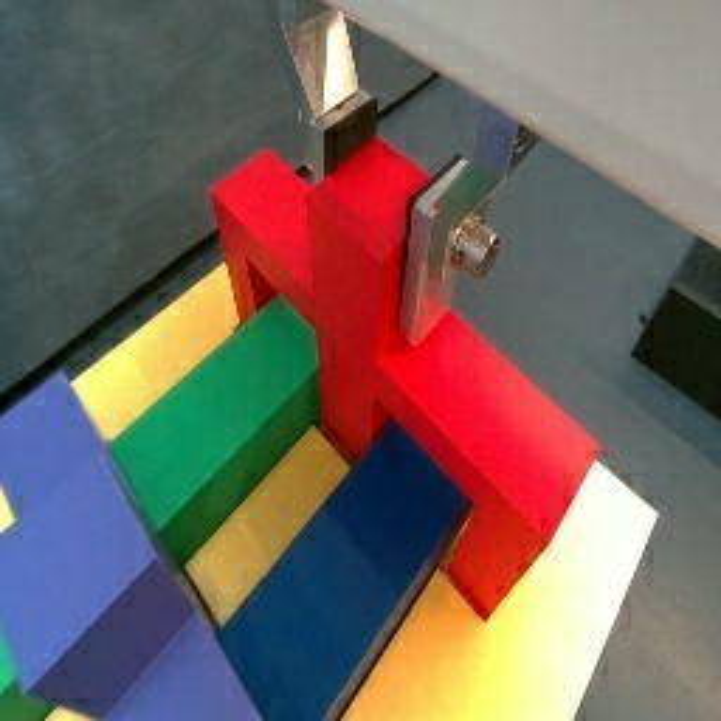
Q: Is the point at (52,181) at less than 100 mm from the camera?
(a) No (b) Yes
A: (a) No
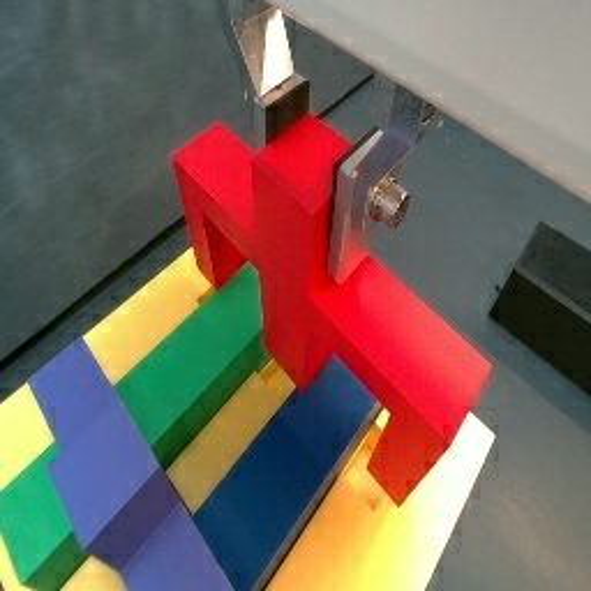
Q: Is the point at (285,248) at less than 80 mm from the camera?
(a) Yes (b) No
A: (b) No
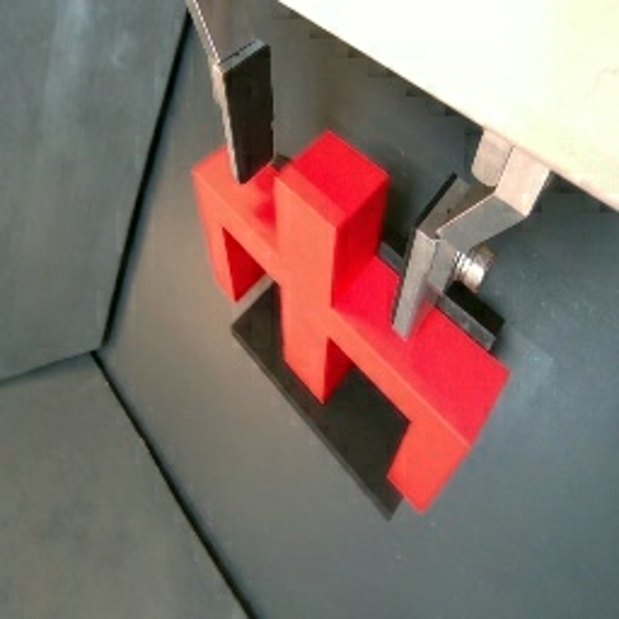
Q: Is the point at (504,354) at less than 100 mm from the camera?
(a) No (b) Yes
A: (a) No
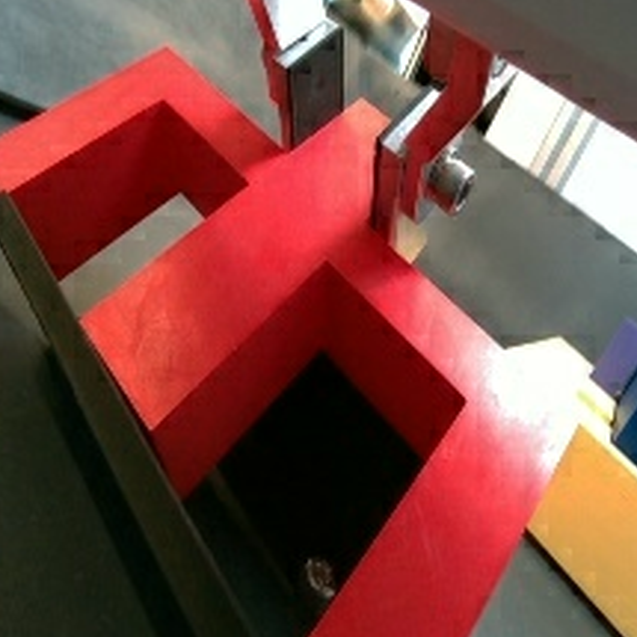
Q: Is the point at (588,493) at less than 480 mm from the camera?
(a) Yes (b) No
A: (a) Yes
